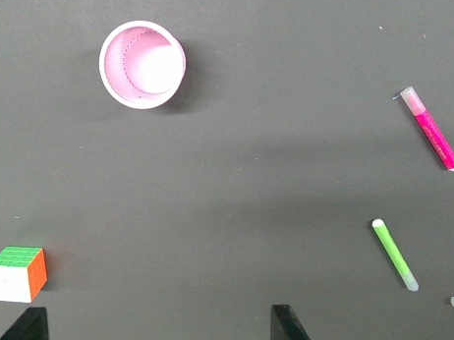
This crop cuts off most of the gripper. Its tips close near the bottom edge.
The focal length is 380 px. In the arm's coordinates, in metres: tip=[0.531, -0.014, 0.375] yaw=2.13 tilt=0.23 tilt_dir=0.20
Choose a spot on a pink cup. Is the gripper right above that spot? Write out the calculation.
Pink cup: pixel (141, 59)
Spot straight below the gripper: (199, 149)
Error right in the image ≈ -0.073 m
Error up in the image ≈ 0.120 m
Image right, in the arm's axes = (cos(yaw), sin(yaw)) = (cos(2.13), sin(2.13)) = (-0.531, 0.848)
Image up, in the arm's axes = (-sin(yaw), cos(yaw)) = (-0.848, -0.531)
Move = error right * image right + error up * image up = -0.073 * (-0.531, 0.848) + 0.120 * (-0.848, -0.531) = (-0.063, -0.126) m
Goal = tip + move = (0.531, -0.014) + (-0.063, -0.126) = (0.468, -0.140) m
Distance to move = sqrt((-0.063)^2 + (-0.126)^2) = 0.141 m
Lined up (within 0.02 m)? 0.141 >= 0.02, so no
